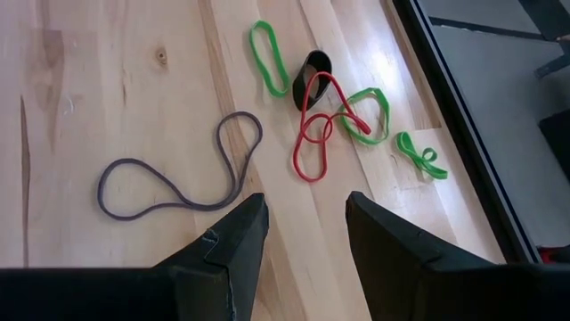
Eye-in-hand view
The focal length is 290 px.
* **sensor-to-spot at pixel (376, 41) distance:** 31.6 cm
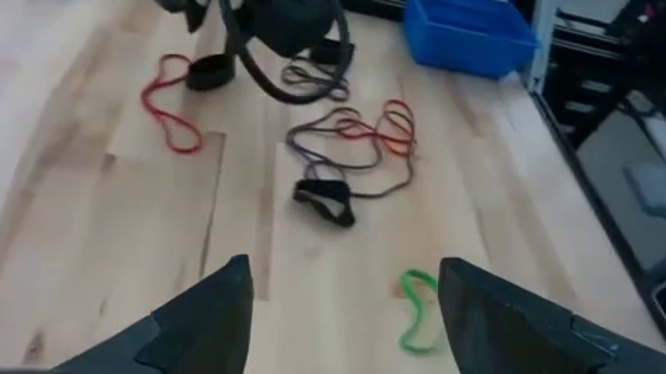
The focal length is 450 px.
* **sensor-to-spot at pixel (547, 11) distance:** 58.8 cm
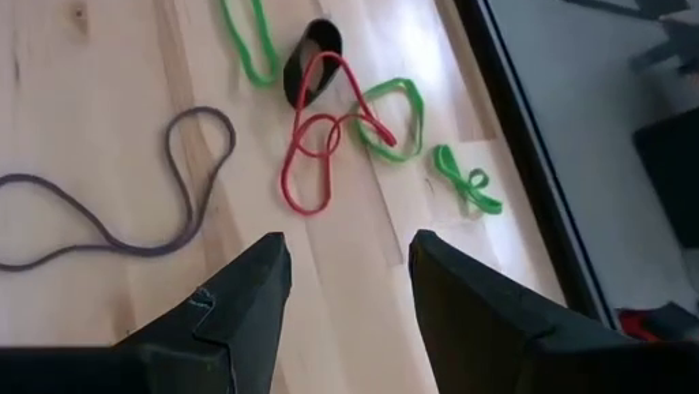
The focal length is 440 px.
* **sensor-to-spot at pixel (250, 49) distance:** 24.4 cm
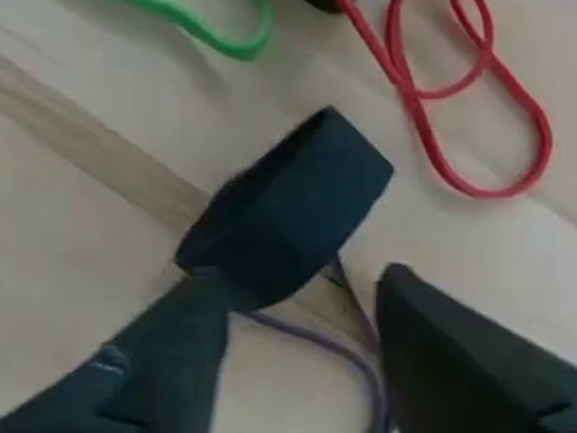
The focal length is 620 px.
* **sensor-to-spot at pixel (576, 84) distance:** 15.1 cm
